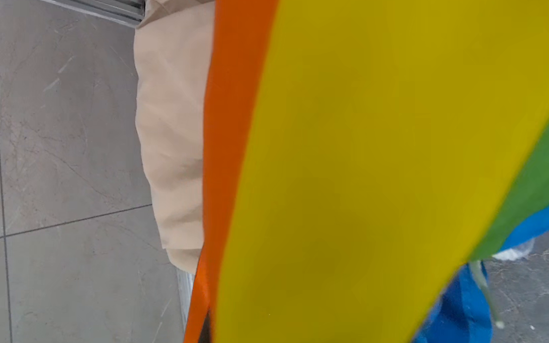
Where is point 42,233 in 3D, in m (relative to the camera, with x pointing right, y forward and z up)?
(-0.261, 0.362, -0.065)

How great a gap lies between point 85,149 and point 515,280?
45.0 cm

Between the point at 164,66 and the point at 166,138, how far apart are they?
6.4 centimetres

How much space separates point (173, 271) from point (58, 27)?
0.359 meters

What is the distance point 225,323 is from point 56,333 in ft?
1.292

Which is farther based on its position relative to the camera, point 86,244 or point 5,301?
point 86,244

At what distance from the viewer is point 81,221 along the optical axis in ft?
1.311

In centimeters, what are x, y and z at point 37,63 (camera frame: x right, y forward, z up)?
(-29.1, 37.2, 12.3)

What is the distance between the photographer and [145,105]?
31.5 cm

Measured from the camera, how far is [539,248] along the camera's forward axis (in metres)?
0.260

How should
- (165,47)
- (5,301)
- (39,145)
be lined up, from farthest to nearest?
(39,145) > (5,301) > (165,47)

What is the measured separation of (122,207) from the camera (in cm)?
45.0

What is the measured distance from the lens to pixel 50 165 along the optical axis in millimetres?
375

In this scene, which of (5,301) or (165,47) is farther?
(5,301)

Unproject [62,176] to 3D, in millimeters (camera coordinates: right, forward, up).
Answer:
(-258, 386, -5)

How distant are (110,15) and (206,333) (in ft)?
1.668

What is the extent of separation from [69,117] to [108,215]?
0.130m

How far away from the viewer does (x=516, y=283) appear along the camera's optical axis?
0.269 meters

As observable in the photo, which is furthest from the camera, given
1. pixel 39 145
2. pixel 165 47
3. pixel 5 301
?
pixel 39 145

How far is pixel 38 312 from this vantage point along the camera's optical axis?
0.352 metres

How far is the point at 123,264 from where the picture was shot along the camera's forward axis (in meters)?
0.443

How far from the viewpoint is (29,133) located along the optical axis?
0.358 meters

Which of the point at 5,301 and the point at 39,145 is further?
the point at 39,145
